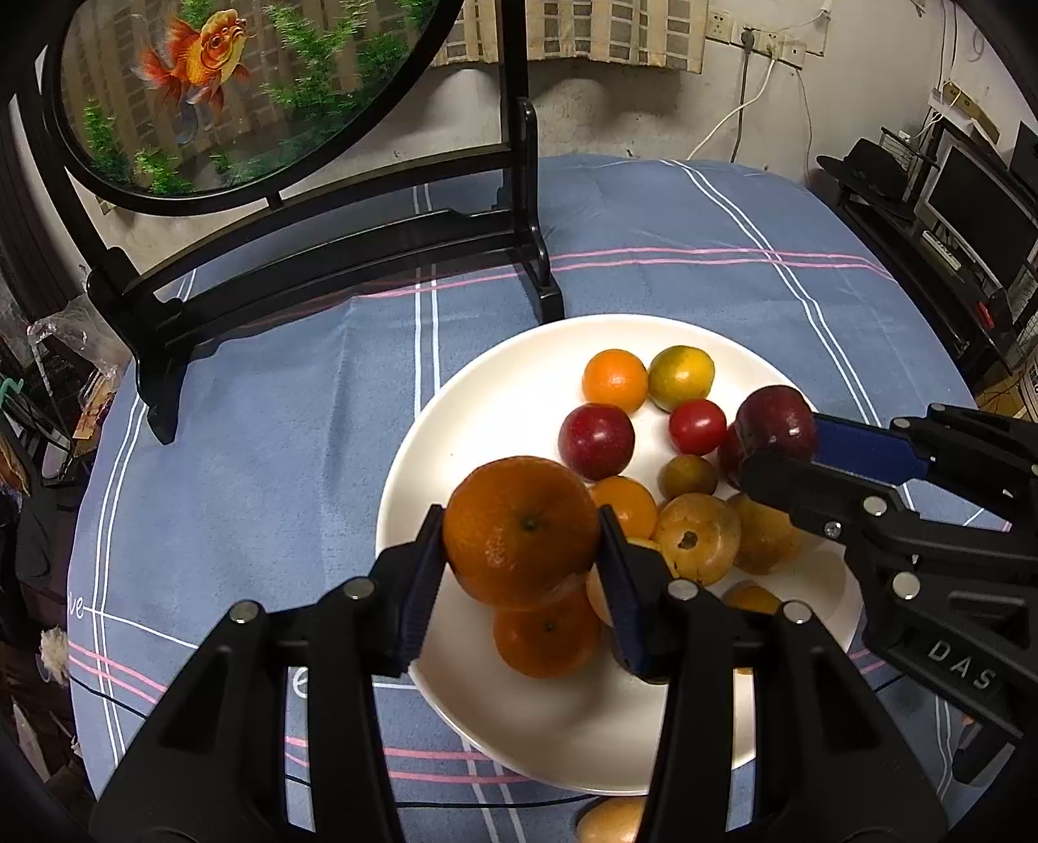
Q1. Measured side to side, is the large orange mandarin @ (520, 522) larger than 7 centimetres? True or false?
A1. false

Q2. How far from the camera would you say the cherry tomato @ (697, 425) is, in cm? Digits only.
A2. 18.9

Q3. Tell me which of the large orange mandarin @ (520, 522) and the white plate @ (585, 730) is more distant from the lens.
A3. white plate

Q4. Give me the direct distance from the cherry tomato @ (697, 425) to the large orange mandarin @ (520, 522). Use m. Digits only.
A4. 0.131

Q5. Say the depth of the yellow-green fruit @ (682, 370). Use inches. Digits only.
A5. 8.0

